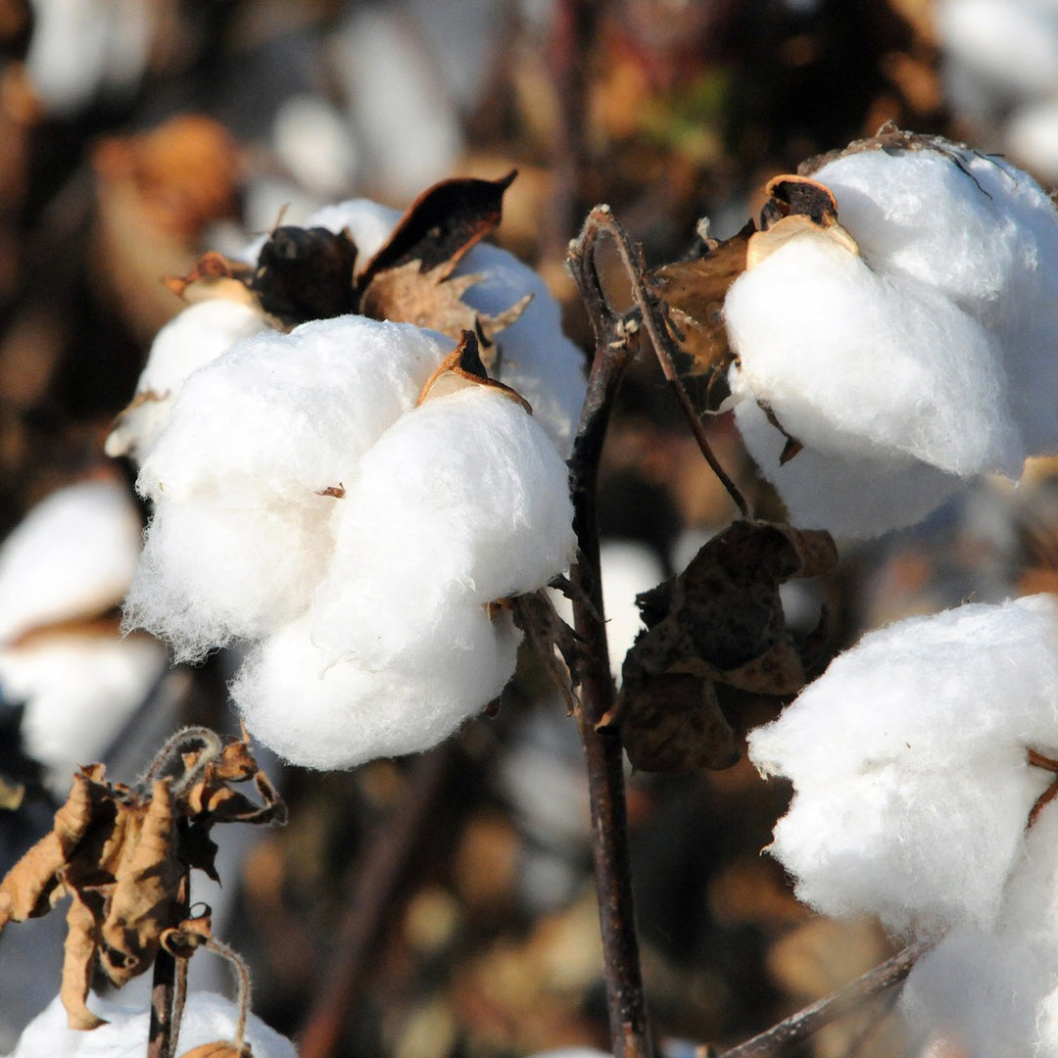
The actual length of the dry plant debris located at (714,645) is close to 50 mm.
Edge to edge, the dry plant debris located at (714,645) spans 32 mm.
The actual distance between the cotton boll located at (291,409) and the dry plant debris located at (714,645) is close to 89 mm.
